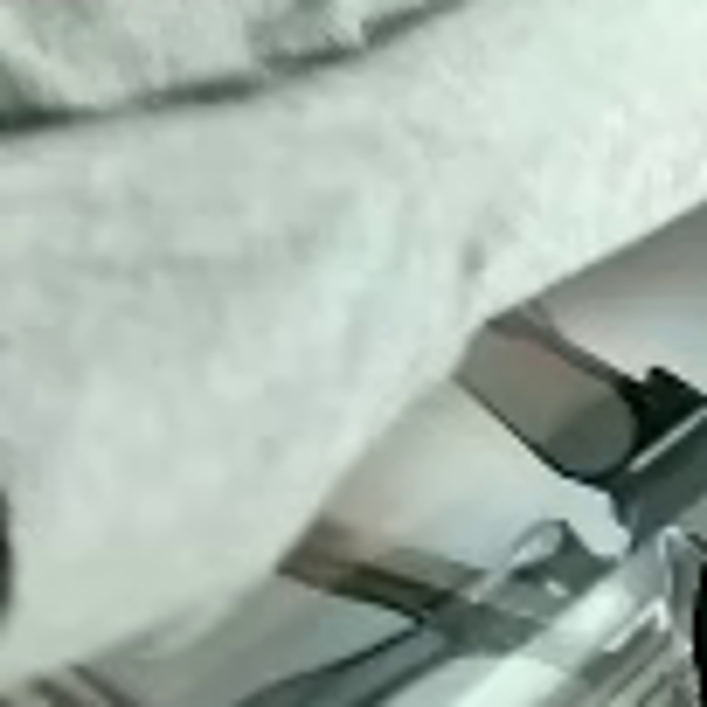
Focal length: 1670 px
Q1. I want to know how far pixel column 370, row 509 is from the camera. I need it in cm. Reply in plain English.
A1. 48.4 cm.

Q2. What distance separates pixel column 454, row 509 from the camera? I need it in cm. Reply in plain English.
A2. 52.6 cm.

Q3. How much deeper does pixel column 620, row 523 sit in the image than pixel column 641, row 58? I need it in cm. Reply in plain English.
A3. Close to 21.6 cm.

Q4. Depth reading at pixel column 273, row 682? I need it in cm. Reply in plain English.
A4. 48.5 cm, roughly.

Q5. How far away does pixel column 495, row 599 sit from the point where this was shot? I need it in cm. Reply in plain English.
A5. 57.2 cm or so.

